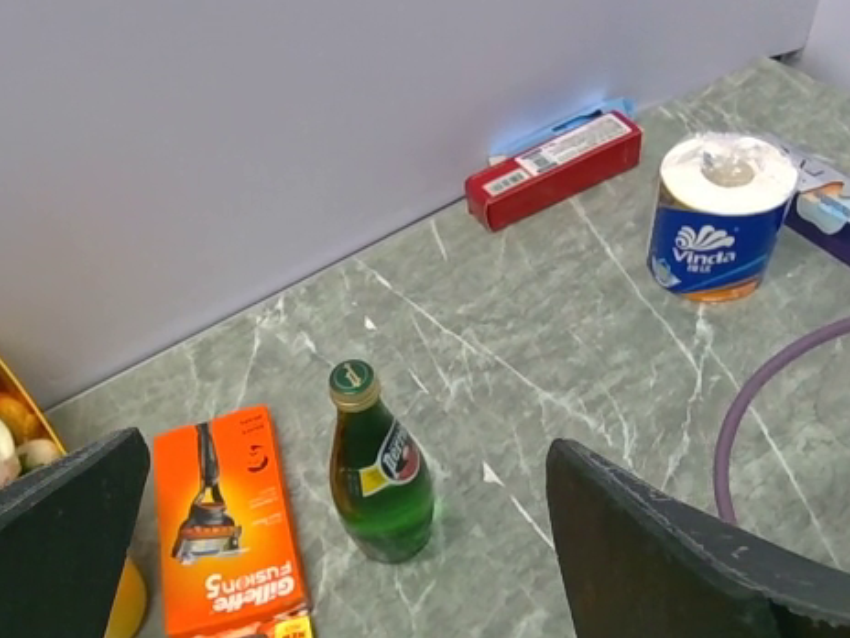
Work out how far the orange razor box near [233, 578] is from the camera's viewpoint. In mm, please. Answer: 515 millimetres
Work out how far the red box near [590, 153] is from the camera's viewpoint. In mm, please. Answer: 721 millimetres
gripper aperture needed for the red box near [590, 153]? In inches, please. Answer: 2.4 inches
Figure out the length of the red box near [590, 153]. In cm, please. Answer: 19.4 centimetres
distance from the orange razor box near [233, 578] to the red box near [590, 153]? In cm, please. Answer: 53.0 centimetres
